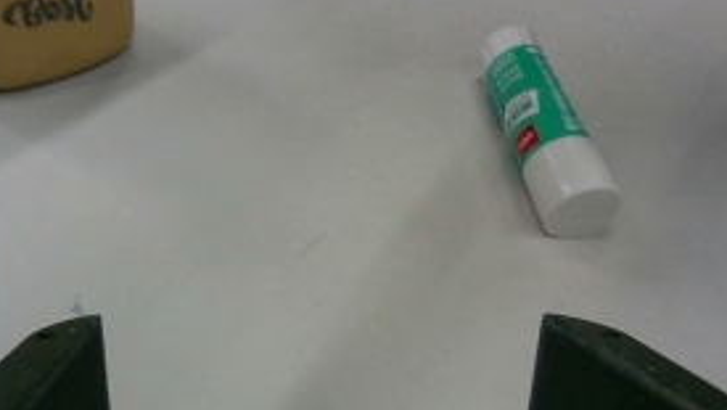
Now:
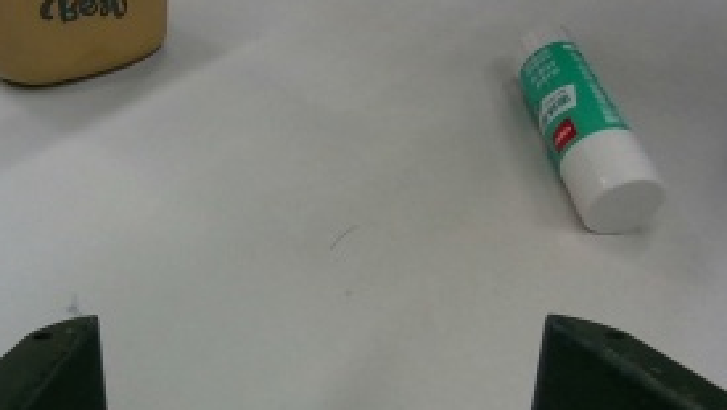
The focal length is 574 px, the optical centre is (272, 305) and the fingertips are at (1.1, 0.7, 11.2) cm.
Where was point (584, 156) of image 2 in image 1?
[546, 163]
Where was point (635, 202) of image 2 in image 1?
[593, 209]
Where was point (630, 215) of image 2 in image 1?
[588, 221]
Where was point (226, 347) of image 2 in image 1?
[206, 353]
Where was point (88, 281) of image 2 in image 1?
[68, 287]
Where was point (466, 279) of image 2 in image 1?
[433, 284]
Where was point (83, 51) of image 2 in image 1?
[49, 55]
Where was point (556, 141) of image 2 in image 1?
[519, 146]
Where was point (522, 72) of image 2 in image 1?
[487, 74]
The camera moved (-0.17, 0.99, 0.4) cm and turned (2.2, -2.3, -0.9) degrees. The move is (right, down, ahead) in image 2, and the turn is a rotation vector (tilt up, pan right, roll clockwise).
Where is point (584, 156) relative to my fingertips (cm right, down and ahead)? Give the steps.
Same point in image 1: (546, 163)
Lens distortion: small
With the camera's turn undone = (546, 163) rotated by (-2.2, 2.3, 0.9) degrees = (574, 188)
Disparity in y = 188 - 156 = 32 px
Pixels from centre = 188 - 305 = -117 px
Depth = (focal length × move down - pixels from centre × move ahead) / disparity = (574 × 0.99 - (-117) × 0.4) / 32 = (568.26 - (-46.8)) / 32 = 615.06 / 32 = 19.2 cm
Right of the camera = (x - centre x) × depth / focal length = (584 - 272) × 19.2 / 574 = 10.4 cm
Down from the camera = (y - centre y) × depth / focal length = (156 - 305) × 19.2 / 574 = -5.0 cm
Offset = (right, down, depth) - fingertips = (10.4, -5.0, 19.2) - (1.1, 0.7, 11.2) = (9.3, -5.7, 8.0) cm
If I closed now, would that point be between the fingertips? no
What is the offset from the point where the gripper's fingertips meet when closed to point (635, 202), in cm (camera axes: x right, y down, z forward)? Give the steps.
Same point in image 1: (593, 209)
Lens distortion: small
With the camera's turn undone = (593, 209) rotated by (-2.2, 2.3, 0.9) degrees = (623, 235)
Disparity in y = 235 - 202 = 33 px
Pixels from centre = 235 - 305 = -70 px
Depth = (focal length × move down - pixels from centre × move ahead) / disparity = (574 × 0.99 - (-70) × 0.4) / 33 = (568.26 - (-28)) / 33 = 596.26 / 33 = 18.1 cm
Right of the camera ≈ 11.6 cm
Down from the camera ≈ -3.3 cm
Offset = (right, down, depth) - fingertips = (11.6, -3.3, 18.1) - (1.1, 0.7, 11.2) = (10.5, -4.0, 6.9) cm
If I closed now, would that point be between the fingertips? no
